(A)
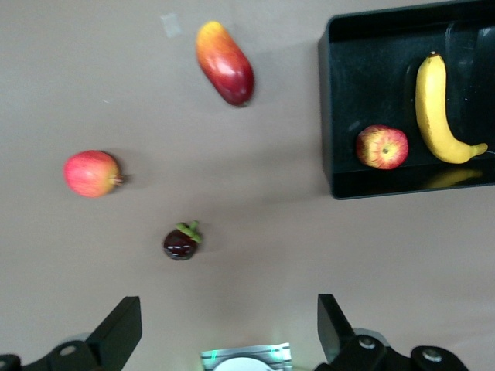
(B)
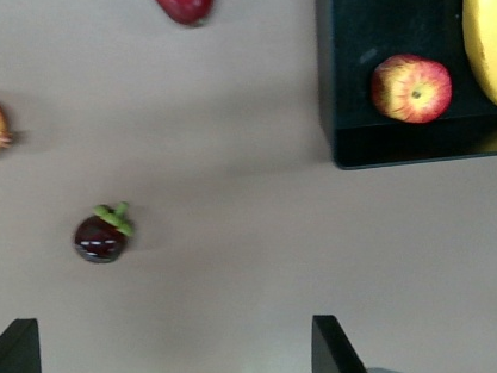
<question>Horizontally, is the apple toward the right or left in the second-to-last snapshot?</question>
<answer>right</answer>
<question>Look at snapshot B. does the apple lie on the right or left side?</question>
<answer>right</answer>
